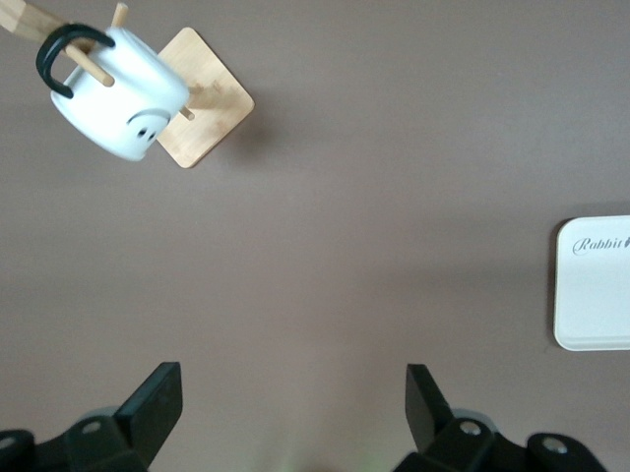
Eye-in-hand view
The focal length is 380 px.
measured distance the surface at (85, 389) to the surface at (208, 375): 24.4 cm.
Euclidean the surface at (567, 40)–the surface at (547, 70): 4.7 cm.
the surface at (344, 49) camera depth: 58.6 cm.
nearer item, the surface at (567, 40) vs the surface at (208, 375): The surface at (567, 40).
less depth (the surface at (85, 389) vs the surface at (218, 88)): The surface at (218, 88).
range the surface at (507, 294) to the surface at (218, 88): 57.4 cm.
